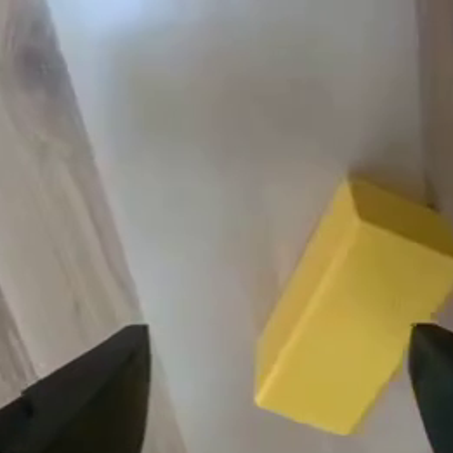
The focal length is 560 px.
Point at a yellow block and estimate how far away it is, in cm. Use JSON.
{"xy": [356, 306], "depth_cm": 13.2}
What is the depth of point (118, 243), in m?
0.16
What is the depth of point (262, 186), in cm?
15.2
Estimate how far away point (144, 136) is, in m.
0.15
